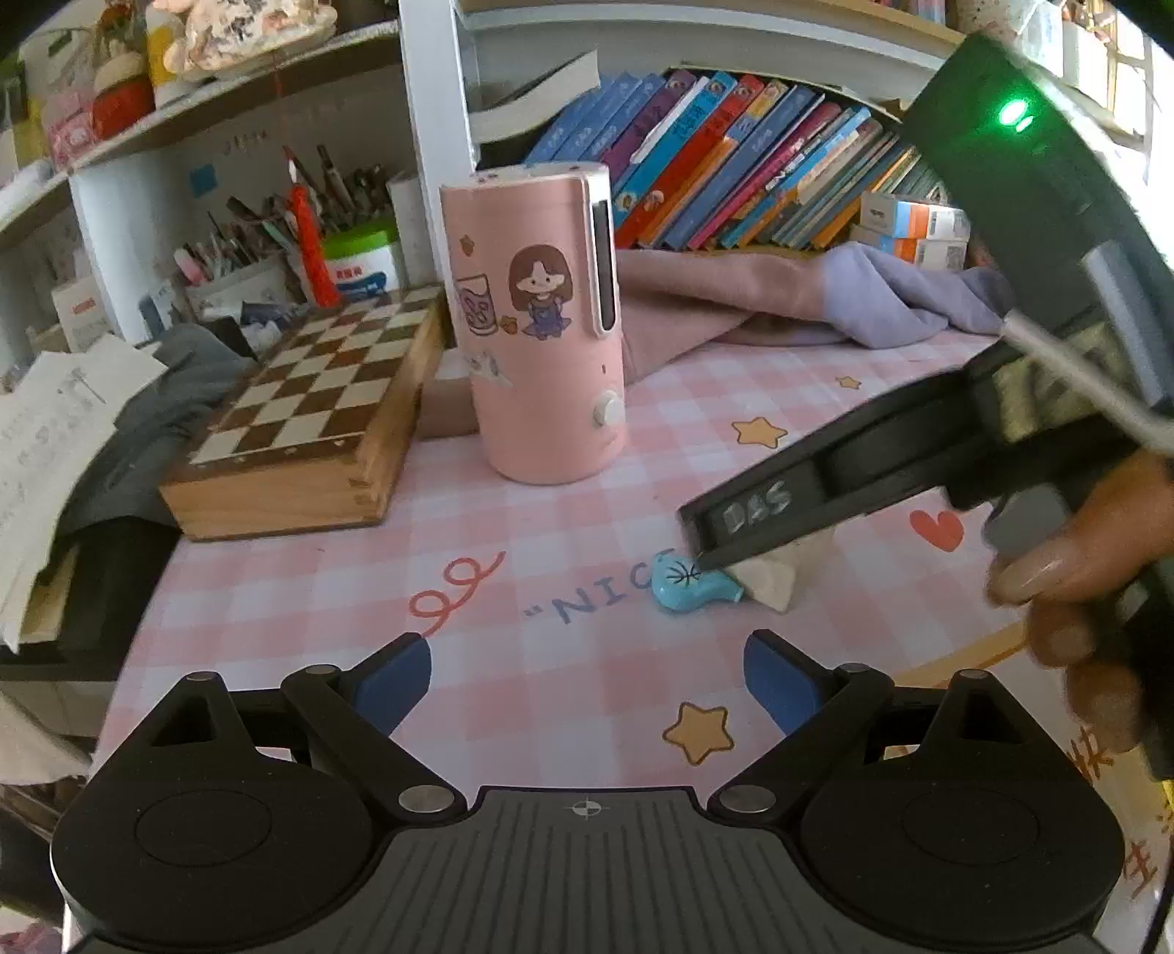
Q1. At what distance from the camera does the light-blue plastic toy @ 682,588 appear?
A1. 23.5 cm

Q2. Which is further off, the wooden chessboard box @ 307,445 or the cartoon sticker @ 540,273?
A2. The wooden chessboard box

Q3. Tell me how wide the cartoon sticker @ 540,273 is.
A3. 2.8 cm

